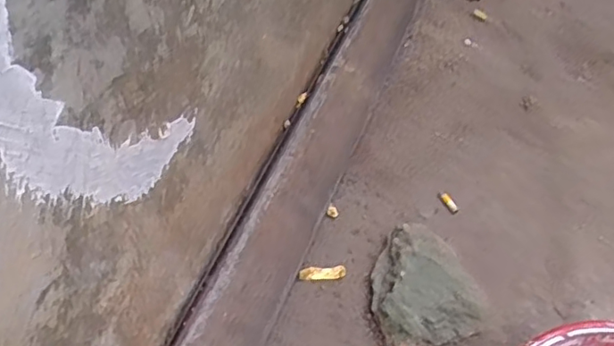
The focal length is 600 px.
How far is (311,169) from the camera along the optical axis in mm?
668

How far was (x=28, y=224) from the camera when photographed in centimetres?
29.0

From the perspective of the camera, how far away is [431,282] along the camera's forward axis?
2.098ft

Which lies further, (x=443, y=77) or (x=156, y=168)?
(x=443, y=77)

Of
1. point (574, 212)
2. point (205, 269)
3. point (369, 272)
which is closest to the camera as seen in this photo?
point (205, 269)

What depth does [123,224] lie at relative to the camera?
0.393m

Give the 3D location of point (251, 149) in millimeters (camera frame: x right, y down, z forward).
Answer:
(-59, -25, 630)

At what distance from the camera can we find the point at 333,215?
0.725 m

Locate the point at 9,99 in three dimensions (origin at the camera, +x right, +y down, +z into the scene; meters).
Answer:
(-0.126, -0.031, 0.246)

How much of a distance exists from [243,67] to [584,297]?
1.531 ft

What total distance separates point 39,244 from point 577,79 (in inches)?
31.91

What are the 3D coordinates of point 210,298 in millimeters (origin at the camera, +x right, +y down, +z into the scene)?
(-95, 122, 578)

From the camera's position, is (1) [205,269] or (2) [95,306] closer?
(2) [95,306]

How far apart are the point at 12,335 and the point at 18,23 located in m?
0.171

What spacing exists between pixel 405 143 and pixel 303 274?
24.3 cm

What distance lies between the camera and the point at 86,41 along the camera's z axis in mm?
284

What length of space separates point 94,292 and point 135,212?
5.9 cm

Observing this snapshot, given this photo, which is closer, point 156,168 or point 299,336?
point 156,168

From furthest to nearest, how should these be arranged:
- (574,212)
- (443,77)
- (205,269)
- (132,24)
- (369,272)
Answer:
(443,77) → (574,212) → (369,272) → (205,269) → (132,24)

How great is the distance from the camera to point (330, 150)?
698 millimetres

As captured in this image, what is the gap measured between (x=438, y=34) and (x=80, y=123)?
2.326ft

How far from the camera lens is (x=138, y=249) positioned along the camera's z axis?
1.418ft

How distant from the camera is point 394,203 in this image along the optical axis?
74.7cm
